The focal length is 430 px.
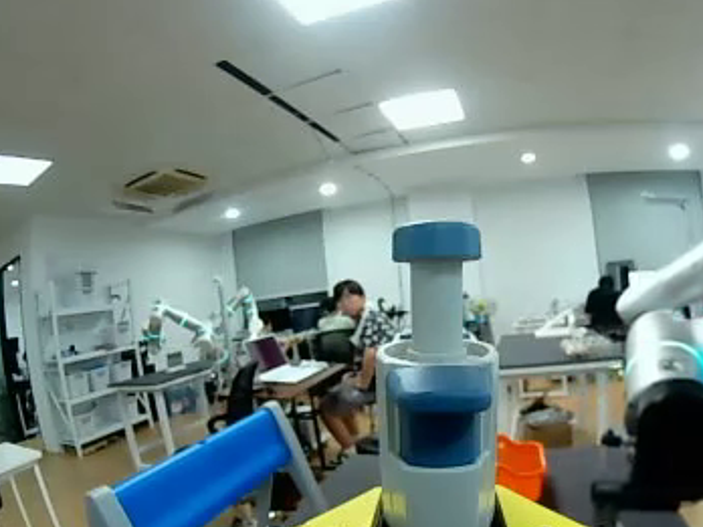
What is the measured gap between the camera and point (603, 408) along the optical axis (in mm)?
1752

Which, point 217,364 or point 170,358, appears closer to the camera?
point 217,364

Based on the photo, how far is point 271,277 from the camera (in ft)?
20.526

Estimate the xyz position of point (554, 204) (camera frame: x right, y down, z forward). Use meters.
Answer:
(2.533, -0.816, 5.009)

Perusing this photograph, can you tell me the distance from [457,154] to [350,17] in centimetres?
248.6

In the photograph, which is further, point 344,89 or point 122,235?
point 122,235

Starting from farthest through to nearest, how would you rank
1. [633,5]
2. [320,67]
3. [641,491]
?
[320,67] > [633,5] > [641,491]

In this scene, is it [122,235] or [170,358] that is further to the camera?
[122,235]

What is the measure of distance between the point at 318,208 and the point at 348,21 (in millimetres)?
4026

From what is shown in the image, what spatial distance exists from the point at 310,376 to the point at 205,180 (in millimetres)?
2858

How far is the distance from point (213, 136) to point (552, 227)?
13.330 feet

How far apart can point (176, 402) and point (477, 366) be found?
5.757 metres

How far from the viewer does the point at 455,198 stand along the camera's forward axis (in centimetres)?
544.1

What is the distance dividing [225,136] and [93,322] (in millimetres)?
2674

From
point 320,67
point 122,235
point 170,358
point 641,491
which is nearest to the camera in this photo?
point 641,491

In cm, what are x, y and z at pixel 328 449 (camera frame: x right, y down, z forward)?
(-21.7, 142.3, 311.4)

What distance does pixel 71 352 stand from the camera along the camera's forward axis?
3894 mm

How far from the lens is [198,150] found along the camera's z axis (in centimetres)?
357.0

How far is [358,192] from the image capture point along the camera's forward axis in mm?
5410

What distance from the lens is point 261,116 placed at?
3155mm

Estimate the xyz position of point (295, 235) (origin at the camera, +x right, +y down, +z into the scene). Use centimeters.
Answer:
(-80.4, -41.5, 616.3)

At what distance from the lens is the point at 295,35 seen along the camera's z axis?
2.176 metres

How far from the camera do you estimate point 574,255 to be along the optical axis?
4.879 meters
